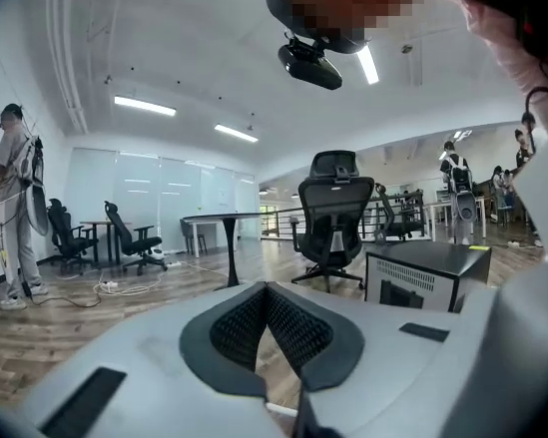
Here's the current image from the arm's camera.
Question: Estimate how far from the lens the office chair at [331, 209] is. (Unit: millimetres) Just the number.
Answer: 1021

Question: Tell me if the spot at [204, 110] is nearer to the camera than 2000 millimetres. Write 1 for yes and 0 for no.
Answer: 0

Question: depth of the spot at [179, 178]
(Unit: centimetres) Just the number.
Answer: 338.2

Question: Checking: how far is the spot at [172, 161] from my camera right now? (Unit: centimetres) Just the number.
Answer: 323.1

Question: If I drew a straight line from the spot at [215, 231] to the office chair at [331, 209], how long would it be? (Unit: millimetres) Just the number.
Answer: 3706

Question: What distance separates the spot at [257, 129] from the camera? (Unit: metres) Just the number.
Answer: 4.321

